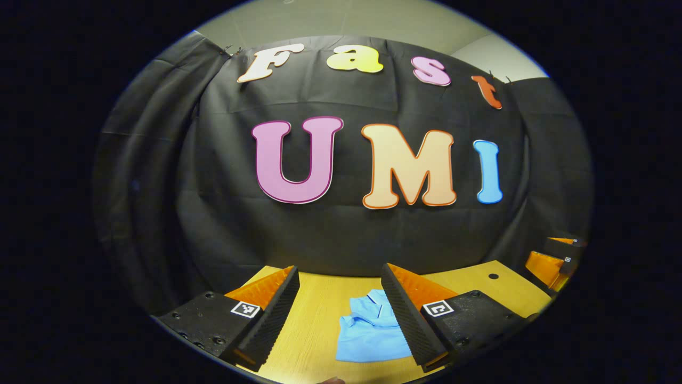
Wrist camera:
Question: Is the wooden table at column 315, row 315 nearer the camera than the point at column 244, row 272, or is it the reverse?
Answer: wooden table at column 315, row 315

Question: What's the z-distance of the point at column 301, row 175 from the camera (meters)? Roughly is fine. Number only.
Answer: 0.52

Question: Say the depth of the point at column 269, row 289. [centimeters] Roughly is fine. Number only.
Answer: 8

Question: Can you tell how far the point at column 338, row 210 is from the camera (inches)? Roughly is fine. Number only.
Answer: 20

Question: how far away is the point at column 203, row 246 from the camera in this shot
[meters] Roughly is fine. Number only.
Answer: 0.54

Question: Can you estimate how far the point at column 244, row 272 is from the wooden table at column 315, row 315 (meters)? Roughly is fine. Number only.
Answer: 0.40

